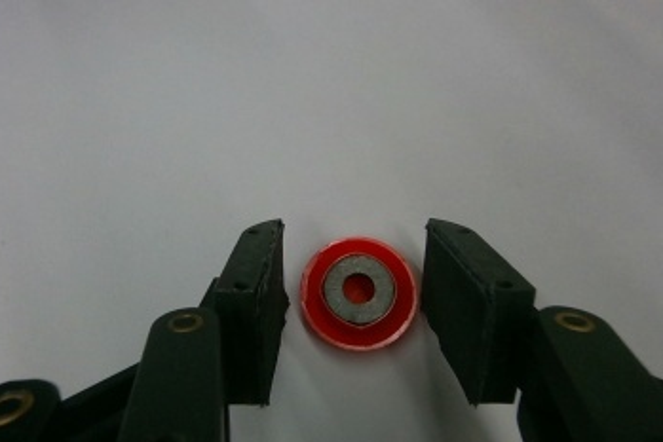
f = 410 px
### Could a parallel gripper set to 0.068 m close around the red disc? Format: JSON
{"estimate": true}

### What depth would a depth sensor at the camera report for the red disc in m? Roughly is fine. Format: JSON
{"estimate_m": 0.10}

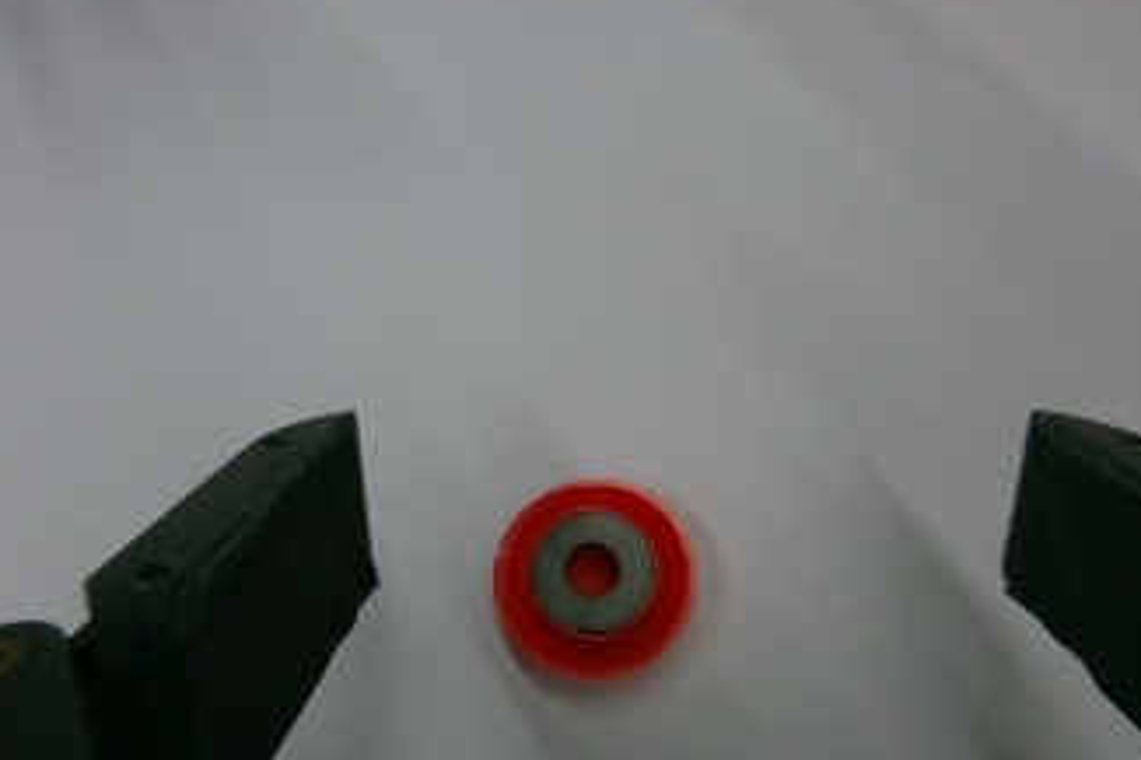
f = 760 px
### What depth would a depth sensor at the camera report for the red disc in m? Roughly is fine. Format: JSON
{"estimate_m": 0.11}

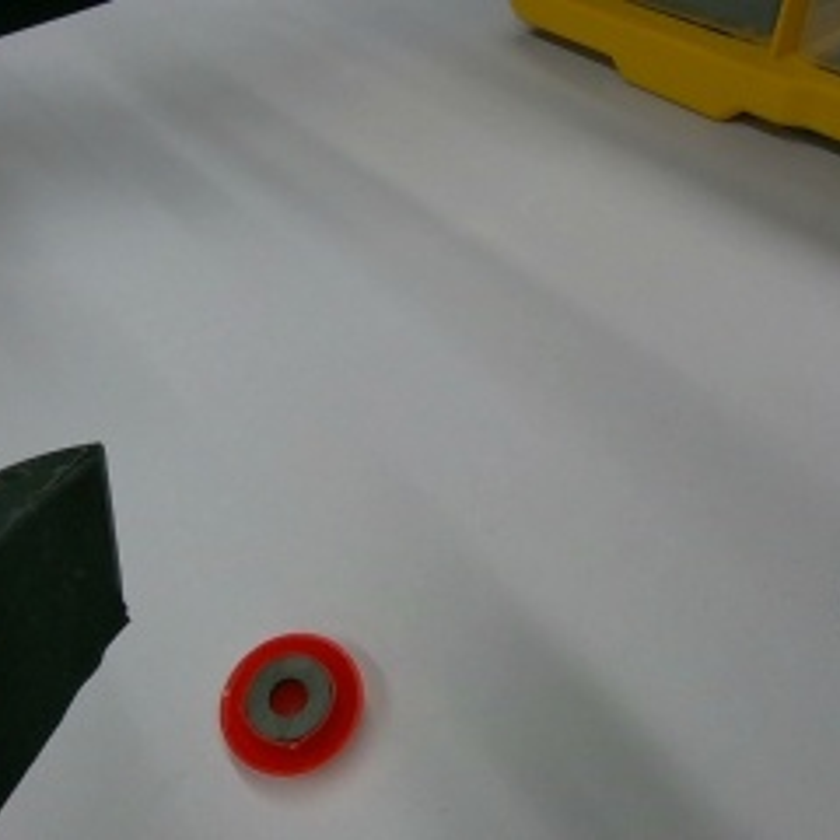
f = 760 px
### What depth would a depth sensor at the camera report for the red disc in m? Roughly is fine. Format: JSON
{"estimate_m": 0.15}

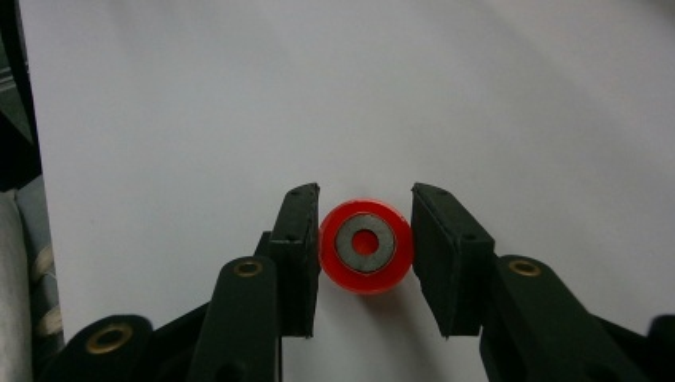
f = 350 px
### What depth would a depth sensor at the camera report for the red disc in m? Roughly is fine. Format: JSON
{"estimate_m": 0.09}

